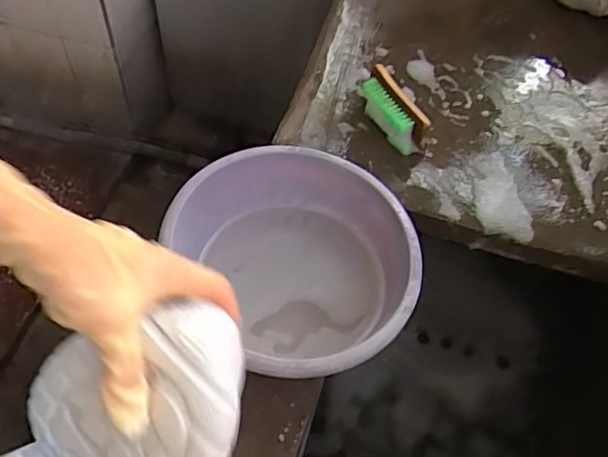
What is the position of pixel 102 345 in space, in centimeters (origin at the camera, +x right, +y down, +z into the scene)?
(-10.9, 6.3, 31.6)

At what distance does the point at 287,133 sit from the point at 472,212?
0.789 feet

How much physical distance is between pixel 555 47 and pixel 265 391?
2.187 feet

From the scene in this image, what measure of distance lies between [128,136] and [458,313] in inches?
41.63

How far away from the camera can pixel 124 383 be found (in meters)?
0.325

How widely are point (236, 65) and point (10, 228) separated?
1.436 m

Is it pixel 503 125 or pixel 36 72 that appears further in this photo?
pixel 36 72

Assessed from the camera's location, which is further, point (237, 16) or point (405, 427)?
point (237, 16)

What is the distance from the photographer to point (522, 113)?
2.617 ft

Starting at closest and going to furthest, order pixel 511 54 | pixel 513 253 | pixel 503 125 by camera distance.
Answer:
1. pixel 513 253
2. pixel 503 125
3. pixel 511 54

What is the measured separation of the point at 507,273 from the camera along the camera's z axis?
38.15 inches

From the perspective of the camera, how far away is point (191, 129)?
72.06 inches

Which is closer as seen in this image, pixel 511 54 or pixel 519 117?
pixel 519 117

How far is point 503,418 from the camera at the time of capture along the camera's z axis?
2.953 feet

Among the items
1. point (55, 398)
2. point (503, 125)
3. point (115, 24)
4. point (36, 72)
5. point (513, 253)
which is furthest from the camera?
point (36, 72)

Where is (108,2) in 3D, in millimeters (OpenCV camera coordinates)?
(-423, -490, 1263)

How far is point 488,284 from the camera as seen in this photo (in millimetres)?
976

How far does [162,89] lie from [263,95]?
288 millimetres

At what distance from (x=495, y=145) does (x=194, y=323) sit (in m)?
0.535

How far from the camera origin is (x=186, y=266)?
369 millimetres

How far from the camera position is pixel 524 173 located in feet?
2.417

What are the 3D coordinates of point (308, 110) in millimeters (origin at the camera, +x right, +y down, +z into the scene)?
(6, -146, 728)

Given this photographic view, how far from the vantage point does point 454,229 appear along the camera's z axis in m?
0.698
